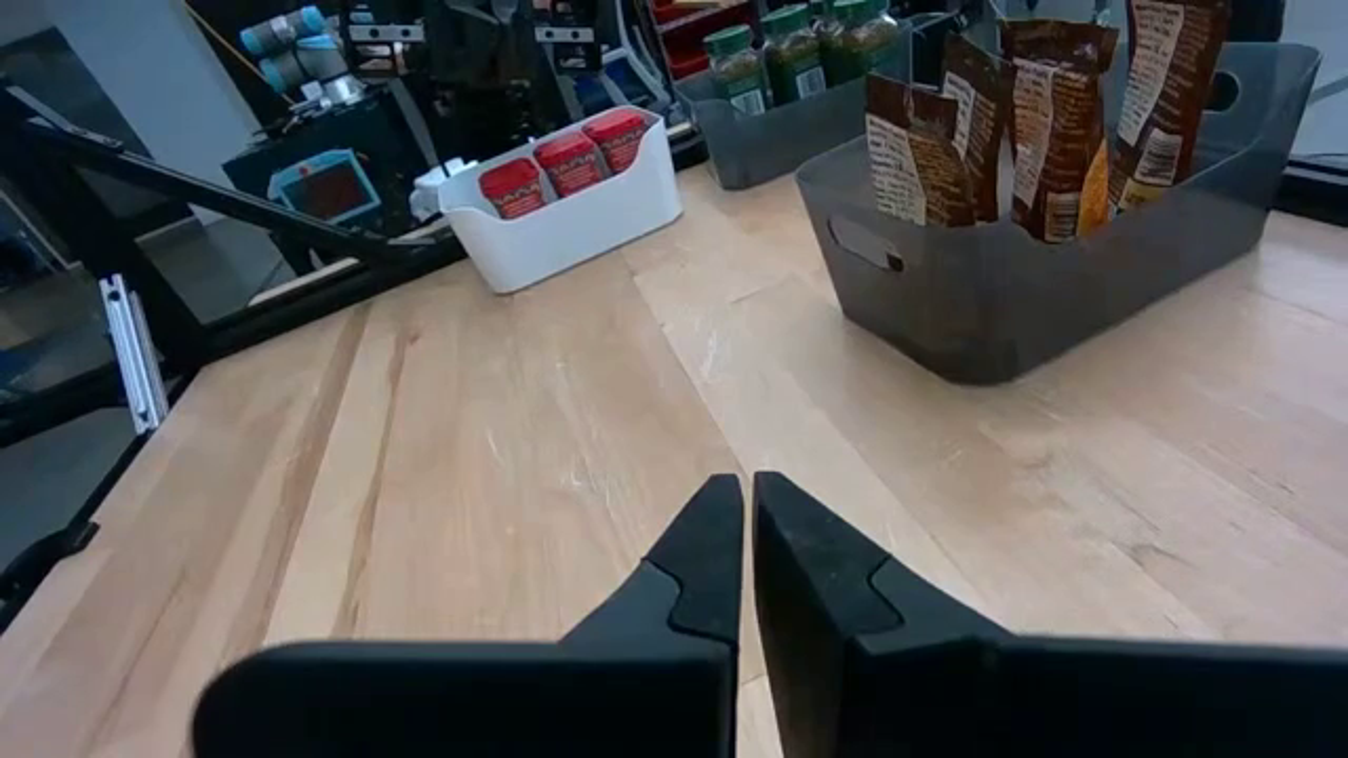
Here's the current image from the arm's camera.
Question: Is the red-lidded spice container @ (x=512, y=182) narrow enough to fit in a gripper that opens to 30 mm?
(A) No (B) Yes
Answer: (A)

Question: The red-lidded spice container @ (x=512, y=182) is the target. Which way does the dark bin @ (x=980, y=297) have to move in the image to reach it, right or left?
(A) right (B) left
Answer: (B)

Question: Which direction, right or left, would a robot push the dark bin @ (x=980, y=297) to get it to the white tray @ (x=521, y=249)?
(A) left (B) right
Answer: (A)

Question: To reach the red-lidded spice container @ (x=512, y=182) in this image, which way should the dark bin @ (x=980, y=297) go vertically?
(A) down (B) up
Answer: (B)

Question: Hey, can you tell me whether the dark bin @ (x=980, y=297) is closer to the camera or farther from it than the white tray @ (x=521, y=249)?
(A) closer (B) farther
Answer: (A)

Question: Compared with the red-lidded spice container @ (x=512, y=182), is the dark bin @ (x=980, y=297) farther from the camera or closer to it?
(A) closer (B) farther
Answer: (A)

